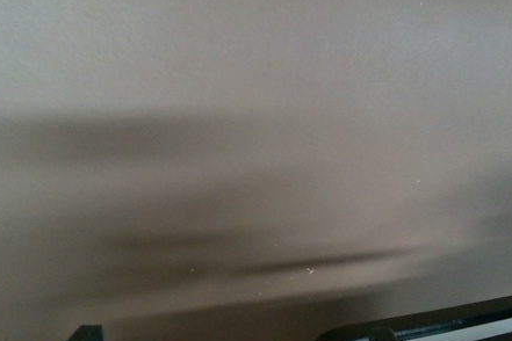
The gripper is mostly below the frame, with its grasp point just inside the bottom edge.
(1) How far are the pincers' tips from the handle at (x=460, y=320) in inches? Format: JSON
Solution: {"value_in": 5.5}
